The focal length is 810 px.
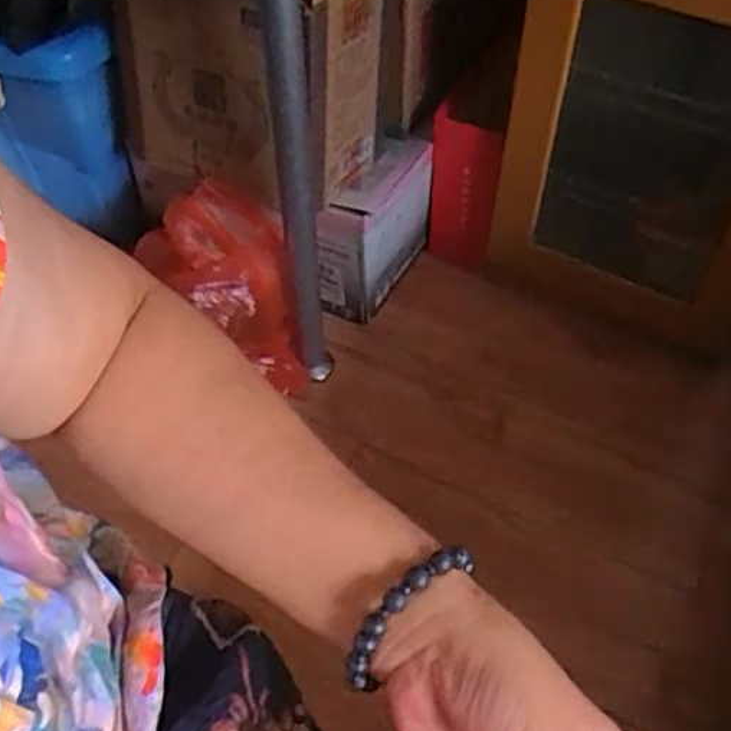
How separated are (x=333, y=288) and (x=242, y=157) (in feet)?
0.74

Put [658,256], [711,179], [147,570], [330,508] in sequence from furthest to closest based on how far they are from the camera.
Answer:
[658,256]
[711,179]
[147,570]
[330,508]

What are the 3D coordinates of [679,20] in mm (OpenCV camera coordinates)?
(306, -335, 773)

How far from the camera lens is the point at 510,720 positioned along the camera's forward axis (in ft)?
0.98

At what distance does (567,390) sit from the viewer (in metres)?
1.06

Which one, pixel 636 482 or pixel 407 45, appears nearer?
pixel 636 482

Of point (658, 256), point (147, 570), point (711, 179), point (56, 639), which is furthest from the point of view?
point (658, 256)

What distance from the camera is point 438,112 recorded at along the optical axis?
1112 millimetres

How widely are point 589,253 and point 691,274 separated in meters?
0.13

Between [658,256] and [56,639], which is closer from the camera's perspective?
[56,639]

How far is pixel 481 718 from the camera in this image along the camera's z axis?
30.2 centimetres

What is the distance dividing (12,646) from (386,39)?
3.300 ft

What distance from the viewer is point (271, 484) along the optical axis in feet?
1.15

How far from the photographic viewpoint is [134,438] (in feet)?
1.18

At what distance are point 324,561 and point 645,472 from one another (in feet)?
2.46

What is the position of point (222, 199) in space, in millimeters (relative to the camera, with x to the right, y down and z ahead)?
(-184, -213, 1032)

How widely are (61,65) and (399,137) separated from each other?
462mm

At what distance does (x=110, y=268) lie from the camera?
371 millimetres

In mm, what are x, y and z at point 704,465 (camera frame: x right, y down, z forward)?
(408, 120, 982)

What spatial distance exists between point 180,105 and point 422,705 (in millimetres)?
880

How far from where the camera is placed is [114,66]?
3.426 ft

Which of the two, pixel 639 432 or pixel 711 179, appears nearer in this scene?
pixel 711 179

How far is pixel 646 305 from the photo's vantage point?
1.05 metres
